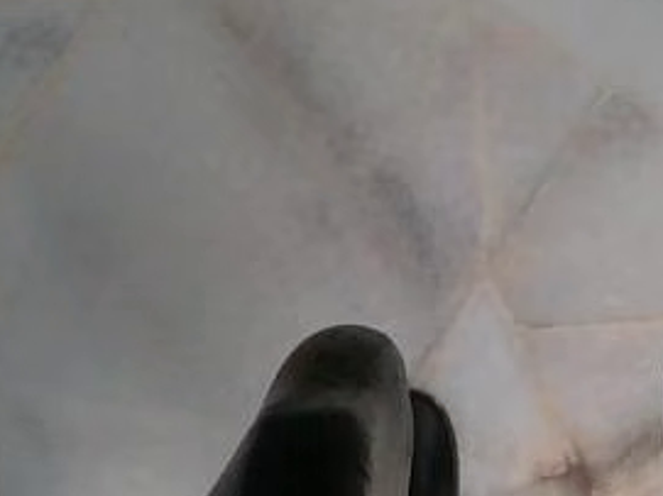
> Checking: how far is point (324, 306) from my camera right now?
64.4 centimeters
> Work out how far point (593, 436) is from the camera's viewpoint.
61.7 centimeters
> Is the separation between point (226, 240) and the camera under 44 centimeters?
No
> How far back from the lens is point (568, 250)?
62.7 centimeters
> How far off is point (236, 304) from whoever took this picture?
65.1 centimeters
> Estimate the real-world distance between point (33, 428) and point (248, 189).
20.9 centimeters
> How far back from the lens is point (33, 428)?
66.1 centimeters
